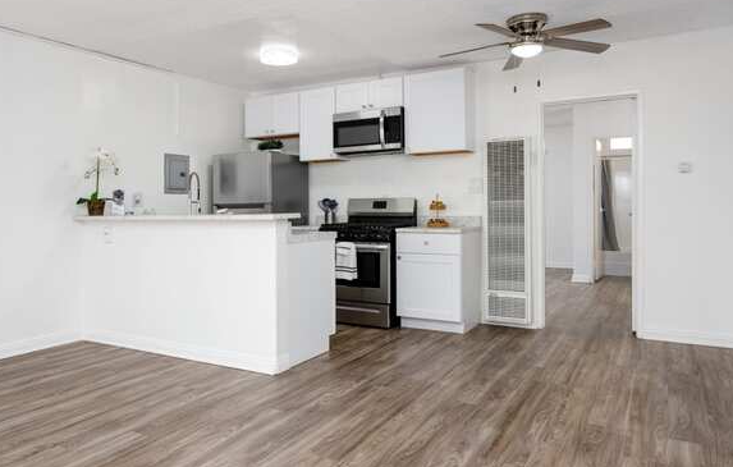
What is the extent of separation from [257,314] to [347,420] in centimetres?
104

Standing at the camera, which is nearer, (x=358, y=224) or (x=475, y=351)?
(x=475, y=351)

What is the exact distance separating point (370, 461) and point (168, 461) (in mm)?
819

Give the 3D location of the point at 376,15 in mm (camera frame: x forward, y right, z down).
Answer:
(3745, 69, -1482)

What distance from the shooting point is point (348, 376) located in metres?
3.36

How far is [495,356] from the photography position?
3884 mm

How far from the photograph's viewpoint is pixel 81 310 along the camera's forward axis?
4359mm

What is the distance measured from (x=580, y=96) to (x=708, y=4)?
44.0 inches

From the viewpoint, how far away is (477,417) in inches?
108

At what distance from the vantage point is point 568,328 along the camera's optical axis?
15.8 ft

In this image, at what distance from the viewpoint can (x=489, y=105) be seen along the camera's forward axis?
4.93 meters

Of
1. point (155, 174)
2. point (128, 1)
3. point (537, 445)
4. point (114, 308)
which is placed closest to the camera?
point (537, 445)

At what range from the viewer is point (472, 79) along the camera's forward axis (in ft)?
16.2

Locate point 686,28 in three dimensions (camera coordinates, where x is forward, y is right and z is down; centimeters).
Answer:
(412, 235, -151)

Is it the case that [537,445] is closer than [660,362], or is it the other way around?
[537,445]

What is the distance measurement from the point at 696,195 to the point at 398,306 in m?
2.45

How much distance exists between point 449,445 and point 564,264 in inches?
295

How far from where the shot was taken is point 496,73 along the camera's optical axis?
4.90 m

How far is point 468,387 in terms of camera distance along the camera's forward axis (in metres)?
3.21

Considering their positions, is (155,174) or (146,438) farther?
(155,174)

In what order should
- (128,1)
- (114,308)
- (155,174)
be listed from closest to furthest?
(128,1) → (114,308) → (155,174)

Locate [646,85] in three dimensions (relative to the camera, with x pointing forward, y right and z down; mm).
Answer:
(4363, 2181, -1157)

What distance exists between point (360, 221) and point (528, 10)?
2.54m
